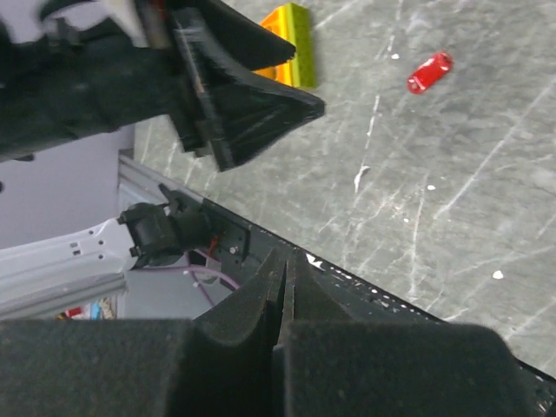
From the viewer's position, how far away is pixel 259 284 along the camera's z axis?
4.01 inches

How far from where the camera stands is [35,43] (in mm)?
209

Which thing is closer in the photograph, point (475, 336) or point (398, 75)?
point (475, 336)

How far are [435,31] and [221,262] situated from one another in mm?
453

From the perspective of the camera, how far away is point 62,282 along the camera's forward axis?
48.0 cm

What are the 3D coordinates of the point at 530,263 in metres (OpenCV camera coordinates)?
(0.234, 0.051, 0.332)

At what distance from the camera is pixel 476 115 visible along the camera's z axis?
34.5cm

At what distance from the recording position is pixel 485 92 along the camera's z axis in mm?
336

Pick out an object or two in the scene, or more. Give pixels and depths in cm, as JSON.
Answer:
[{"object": "tag", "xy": [429, 72], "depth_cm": 36.4}]

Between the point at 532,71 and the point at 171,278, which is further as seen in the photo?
the point at 171,278

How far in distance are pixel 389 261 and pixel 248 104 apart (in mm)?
278

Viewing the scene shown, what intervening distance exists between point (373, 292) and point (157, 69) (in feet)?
1.151

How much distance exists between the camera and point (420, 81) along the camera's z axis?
0.373m

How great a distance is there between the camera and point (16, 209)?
2.300ft

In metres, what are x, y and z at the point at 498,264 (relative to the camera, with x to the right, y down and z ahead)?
(0.214, 0.054, 0.350)

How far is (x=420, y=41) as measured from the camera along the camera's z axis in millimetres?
368

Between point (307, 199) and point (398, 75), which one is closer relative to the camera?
point (398, 75)

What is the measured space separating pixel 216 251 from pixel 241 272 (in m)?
0.062
